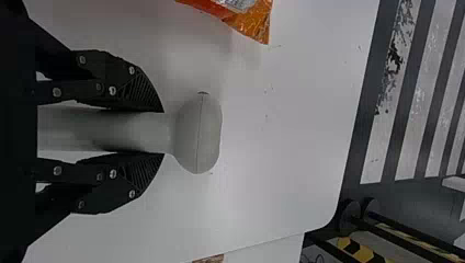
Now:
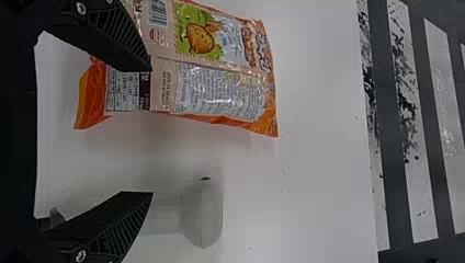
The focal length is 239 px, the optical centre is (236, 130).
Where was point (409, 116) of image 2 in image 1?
[393, 69]
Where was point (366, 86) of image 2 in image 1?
hidden
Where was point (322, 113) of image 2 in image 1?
[325, 31]
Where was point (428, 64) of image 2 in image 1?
[430, 16]
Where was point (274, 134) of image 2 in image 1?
[264, 40]
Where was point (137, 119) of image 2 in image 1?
out of view
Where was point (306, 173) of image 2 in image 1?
[290, 100]
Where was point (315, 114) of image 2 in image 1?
[316, 30]
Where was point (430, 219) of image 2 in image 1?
[379, 166]
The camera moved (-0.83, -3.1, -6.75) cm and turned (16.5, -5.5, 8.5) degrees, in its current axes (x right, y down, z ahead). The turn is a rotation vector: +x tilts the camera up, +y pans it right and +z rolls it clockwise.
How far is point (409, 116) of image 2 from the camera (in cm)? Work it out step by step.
In image 1: (393, 69)
Lens distortion: small
Corrected for the turn = (393, 69) rotated by (-16.5, 5.5, -8.5) degrees = (414, 113)
Disparity in x = 414 - 409 = 5 px, too small to triangulate
Depth by eye ~ 211.5 cm
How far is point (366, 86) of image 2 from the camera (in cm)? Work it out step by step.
In image 1: hidden, so can't triangulate
Depth by eye ~ 185.7 cm
